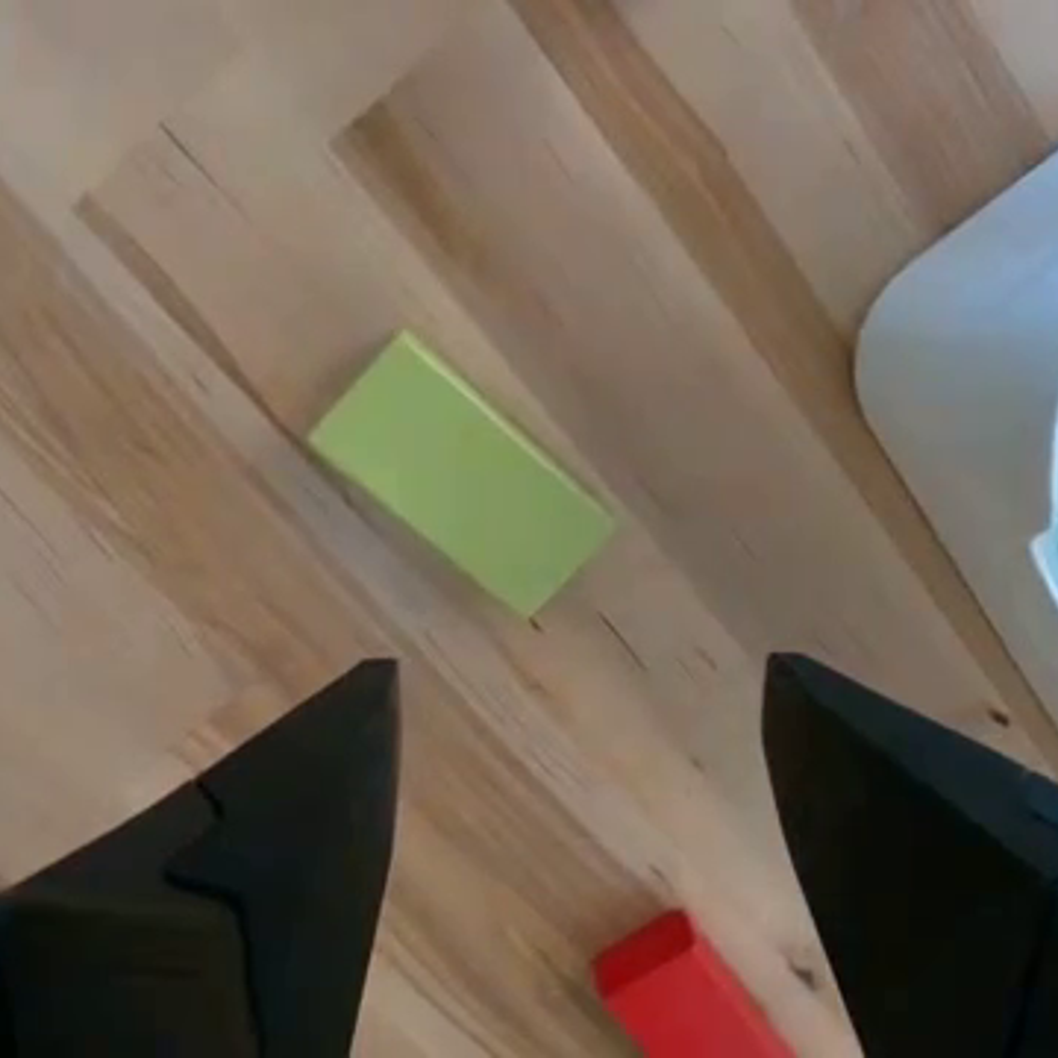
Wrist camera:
Q1. From end to end, how long is the yellow-green block at (462, 474)? Roughly is fine.
A1. 6 cm

Q2. Do you know how wide the yellow-green block at (462, 474) is? Roughly is fine.
A2. 3 cm

